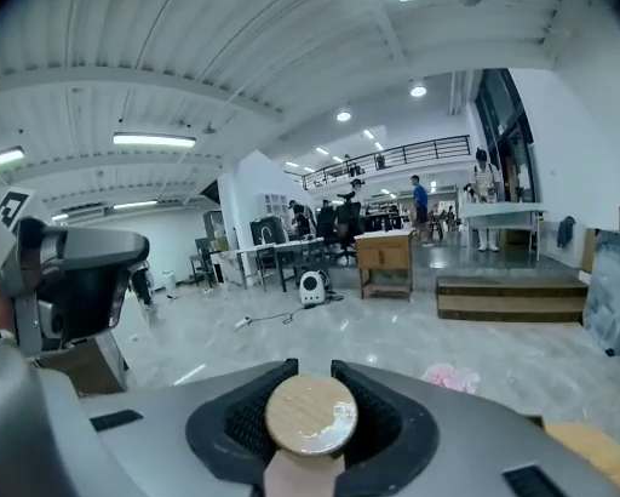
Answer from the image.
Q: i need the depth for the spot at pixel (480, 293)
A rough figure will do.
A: Roughly 1.4 m.
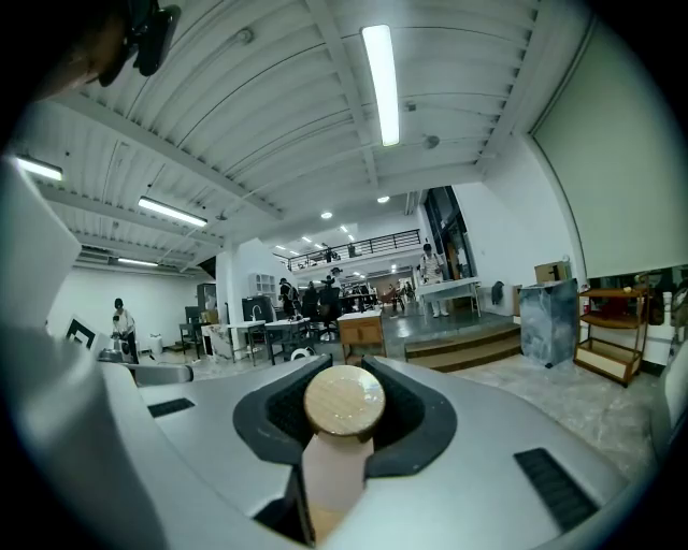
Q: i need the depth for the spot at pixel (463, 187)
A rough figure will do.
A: Roughly 2.8 m.
